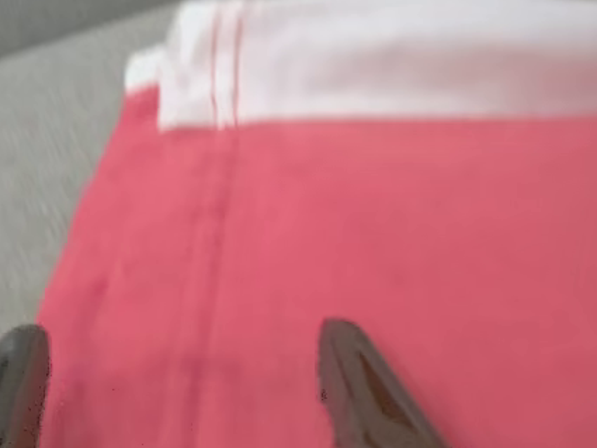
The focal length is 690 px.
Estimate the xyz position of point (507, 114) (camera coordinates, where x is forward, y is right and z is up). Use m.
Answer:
(0.161, 0.044, 0.023)

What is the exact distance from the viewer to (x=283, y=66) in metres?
0.160

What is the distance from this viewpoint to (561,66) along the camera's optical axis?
0.521 ft

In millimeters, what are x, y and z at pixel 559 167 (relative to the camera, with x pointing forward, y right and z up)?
(149, 51, 11)

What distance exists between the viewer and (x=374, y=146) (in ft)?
0.500

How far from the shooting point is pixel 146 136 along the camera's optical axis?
150 millimetres

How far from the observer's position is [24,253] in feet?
0.426

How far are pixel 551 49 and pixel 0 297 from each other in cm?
12.4

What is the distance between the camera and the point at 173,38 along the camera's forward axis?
0.527 feet

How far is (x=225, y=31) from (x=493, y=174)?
2.63 inches

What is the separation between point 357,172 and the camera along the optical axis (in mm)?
146

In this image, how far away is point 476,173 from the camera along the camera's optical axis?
0.486 ft

